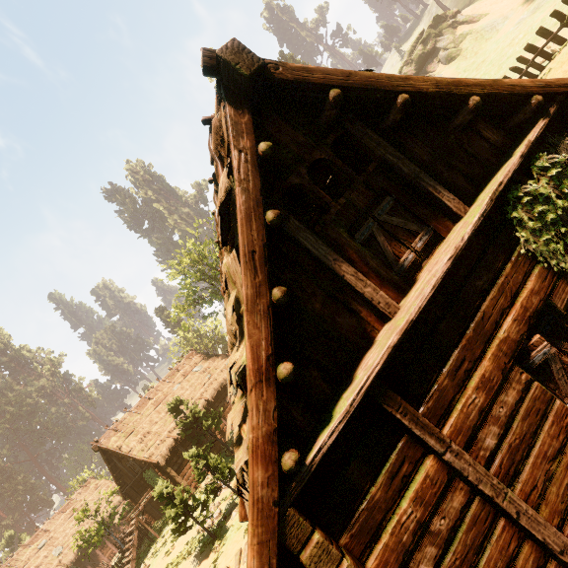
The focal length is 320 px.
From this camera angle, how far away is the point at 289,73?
4503 mm

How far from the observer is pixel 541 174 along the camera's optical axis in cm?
505

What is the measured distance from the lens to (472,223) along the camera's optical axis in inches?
179

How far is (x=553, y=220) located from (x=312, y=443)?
4.84 m

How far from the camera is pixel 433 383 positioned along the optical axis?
4062 mm

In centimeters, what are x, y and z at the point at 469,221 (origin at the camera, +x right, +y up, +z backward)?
(266, 90, -462)

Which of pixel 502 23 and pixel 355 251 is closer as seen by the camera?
pixel 355 251

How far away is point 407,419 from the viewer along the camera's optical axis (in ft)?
12.4

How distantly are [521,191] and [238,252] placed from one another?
4366 mm

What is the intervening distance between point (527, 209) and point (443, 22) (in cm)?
5444

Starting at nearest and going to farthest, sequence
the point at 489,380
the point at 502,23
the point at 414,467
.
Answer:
the point at 414,467 < the point at 489,380 < the point at 502,23

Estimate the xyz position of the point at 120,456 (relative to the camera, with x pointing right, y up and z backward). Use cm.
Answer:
(-1219, -1281, -2314)

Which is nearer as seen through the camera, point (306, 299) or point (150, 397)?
point (306, 299)

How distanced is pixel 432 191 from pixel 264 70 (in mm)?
3046

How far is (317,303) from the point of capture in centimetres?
440

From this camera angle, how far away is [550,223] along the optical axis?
4.88 meters

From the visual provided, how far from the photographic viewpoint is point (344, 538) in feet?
11.4

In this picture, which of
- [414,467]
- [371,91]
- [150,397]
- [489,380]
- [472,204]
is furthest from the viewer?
[150,397]

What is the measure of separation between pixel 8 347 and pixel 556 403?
342 feet

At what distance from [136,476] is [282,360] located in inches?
1039

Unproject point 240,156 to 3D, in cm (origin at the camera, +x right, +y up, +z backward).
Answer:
(-58, 167, -412)

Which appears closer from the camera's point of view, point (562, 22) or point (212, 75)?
point (212, 75)

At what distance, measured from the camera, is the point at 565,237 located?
4.87 m
